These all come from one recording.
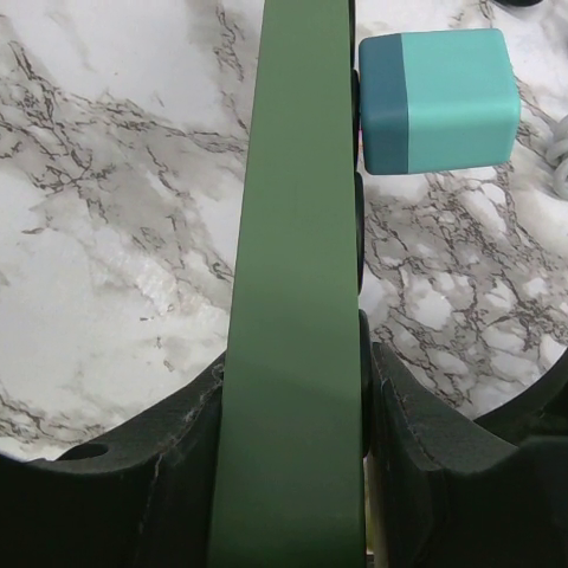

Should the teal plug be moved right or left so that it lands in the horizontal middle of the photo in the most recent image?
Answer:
left
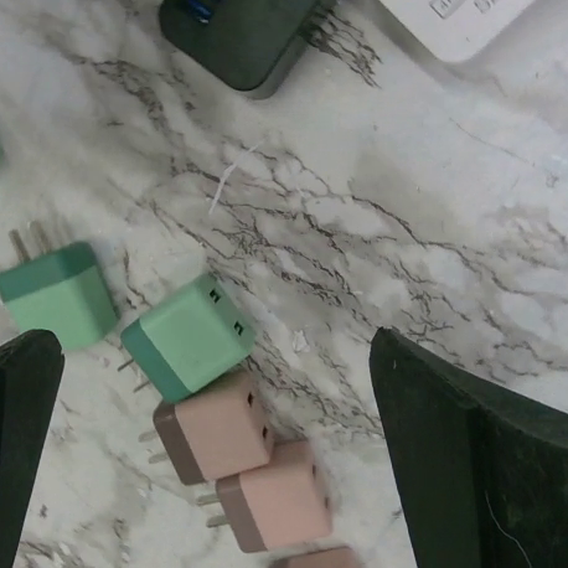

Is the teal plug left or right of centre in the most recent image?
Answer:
left
